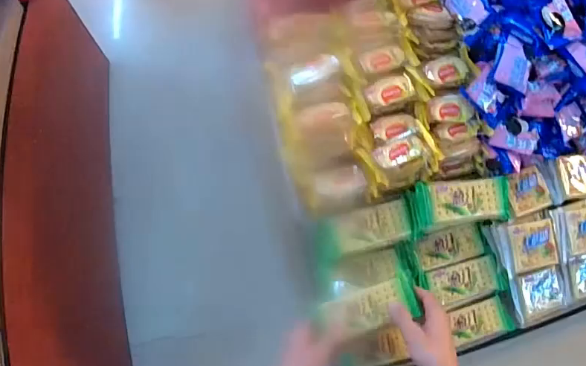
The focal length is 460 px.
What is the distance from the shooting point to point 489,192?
0.614 meters

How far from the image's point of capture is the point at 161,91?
6.365 ft

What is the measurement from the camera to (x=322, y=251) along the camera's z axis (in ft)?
2.251

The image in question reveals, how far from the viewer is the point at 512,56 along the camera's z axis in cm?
54.2

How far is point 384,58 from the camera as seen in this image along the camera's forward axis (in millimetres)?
582

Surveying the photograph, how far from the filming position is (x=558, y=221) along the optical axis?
2.041ft
